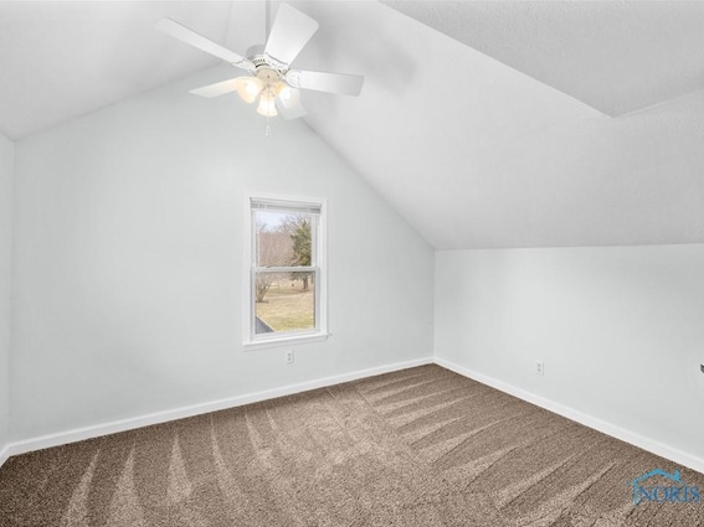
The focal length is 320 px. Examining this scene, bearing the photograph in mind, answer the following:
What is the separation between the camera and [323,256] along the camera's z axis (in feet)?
11.2

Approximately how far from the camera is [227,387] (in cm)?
300

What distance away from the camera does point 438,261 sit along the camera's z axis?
4.08 m

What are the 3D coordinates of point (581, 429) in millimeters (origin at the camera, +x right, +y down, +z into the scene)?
(1816, 1311, 2452)

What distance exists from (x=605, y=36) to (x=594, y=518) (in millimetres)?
2196

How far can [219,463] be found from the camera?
2.19m

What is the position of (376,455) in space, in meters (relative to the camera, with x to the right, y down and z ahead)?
(0.18, 1.33, 2.23)

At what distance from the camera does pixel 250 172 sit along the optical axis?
304 cm

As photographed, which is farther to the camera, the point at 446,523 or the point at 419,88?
the point at 419,88

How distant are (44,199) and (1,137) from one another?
16.4 inches

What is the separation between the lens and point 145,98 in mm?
2673

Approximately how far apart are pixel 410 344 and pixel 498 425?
5.01 ft

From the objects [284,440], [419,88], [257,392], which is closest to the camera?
[419,88]

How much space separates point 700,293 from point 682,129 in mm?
1154

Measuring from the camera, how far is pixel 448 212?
3.21m

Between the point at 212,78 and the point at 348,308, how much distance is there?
2.52m

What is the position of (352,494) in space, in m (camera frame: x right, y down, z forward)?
(0.01, 1.33, 1.86)

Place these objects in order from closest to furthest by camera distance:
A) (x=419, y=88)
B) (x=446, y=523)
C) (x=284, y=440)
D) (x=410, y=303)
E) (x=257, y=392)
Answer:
(x=446, y=523)
(x=419, y=88)
(x=284, y=440)
(x=257, y=392)
(x=410, y=303)

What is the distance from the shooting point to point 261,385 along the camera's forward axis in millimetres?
3142

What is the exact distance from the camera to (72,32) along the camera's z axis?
60.4 inches

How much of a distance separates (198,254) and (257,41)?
1.78 meters

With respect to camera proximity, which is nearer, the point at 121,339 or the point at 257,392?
the point at 121,339

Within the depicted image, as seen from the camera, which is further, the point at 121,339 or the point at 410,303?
the point at 410,303
